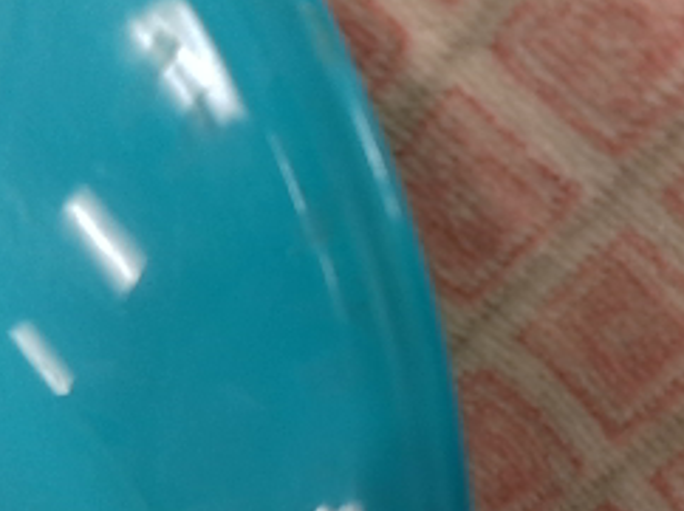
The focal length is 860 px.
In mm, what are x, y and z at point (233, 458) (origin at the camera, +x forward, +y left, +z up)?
(103, 13, -24)

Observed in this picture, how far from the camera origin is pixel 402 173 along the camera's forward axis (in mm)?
91

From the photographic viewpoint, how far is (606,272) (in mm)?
87

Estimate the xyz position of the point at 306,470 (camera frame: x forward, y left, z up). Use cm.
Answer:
(10.0, 0.4, -2.5)

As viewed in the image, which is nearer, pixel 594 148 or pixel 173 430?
pixel 594 148

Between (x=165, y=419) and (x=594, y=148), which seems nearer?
(x=594, y=148)

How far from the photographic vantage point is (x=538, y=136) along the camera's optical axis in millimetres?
86

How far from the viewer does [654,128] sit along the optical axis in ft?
0.268

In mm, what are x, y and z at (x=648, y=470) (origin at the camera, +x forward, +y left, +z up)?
(89, -32, -22)

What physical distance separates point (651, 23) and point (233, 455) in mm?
66

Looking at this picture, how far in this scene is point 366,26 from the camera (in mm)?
90

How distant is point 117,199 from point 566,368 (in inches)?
2.13

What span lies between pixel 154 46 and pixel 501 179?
4.0cm

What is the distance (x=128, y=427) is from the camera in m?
0.107

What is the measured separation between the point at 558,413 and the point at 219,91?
50 mm

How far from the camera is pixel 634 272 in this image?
86 mm

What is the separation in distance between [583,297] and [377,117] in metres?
0.029

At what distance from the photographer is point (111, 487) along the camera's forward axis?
11.0 cm

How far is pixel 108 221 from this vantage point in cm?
10.2
